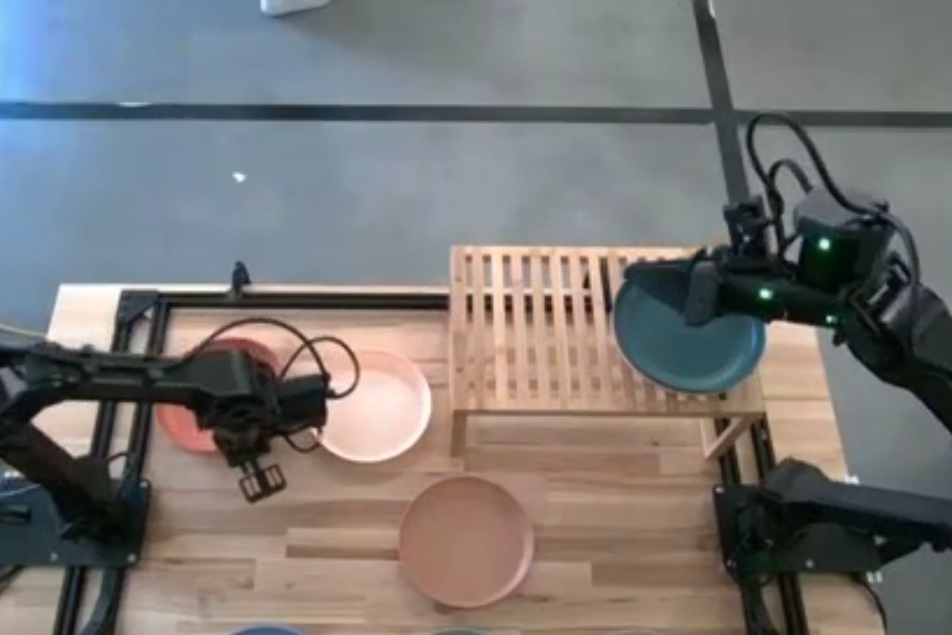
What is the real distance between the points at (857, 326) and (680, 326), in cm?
14.3
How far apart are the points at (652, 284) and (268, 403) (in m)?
0.430
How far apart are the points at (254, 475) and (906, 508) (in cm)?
74.6
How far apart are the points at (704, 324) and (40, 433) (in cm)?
69.1
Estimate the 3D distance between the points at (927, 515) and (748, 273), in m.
0.329
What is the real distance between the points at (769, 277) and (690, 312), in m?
0.093
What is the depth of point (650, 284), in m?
0.739
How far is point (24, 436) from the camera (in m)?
0.767
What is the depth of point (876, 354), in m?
0.635
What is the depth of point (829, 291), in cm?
66.5
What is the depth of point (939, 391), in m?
0.642
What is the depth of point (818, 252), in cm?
62.8
